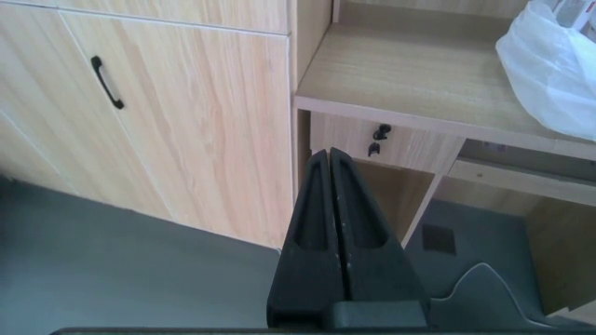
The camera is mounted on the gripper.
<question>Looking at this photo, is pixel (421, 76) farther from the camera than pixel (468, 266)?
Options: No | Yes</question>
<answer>No</answer>
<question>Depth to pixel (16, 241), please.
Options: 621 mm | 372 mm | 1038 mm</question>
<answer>1038 mm</answer>
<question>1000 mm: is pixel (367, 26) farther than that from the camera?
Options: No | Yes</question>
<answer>No</answer>
